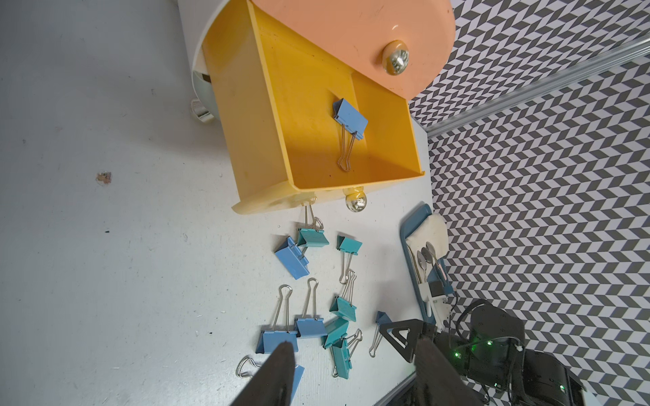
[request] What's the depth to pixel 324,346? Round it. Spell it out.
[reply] Thirty-six centimetres.
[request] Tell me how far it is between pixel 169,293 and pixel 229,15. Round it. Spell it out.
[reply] Twenty-three centimetres.
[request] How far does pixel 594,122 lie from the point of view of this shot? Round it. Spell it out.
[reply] Sixty-two centimetres.
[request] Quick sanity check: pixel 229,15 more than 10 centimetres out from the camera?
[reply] Yes.
